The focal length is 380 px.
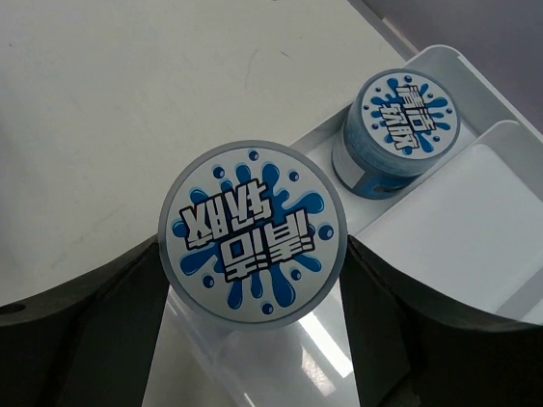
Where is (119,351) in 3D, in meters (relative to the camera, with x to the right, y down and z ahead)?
(-0.039, 0.038, 0.096)

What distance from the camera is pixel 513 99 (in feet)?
0.952

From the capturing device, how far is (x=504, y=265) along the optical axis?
0.268m

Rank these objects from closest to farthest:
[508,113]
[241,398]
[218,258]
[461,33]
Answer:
[218,258]
[241,398]
[508,113]
[461,33]

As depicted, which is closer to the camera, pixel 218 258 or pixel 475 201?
pixel 218 258

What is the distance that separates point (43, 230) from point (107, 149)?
7.3 cm

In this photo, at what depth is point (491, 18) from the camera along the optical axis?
10.52 inches

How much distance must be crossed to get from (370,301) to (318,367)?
0.537ft

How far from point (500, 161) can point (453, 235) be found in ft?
0.245

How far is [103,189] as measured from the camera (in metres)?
0.274

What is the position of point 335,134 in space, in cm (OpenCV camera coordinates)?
(4.9, -5.3, 29.2)

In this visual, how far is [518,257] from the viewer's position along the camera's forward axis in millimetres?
270

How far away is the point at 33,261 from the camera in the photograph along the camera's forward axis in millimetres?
256

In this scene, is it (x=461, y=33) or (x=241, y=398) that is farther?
(x=461, y=33)

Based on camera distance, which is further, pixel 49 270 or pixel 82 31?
pixel 82 31

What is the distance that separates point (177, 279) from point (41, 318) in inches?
2.26

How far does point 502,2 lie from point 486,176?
0.121 m

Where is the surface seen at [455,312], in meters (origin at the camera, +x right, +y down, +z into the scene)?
(0.038, 0.022, 0.077)

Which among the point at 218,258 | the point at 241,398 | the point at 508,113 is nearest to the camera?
the point at 218,258

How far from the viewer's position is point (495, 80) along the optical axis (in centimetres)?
29.4

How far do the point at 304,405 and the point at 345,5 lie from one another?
0.322 metres

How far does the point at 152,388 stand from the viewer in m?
0.238

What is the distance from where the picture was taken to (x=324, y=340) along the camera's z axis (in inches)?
9.76
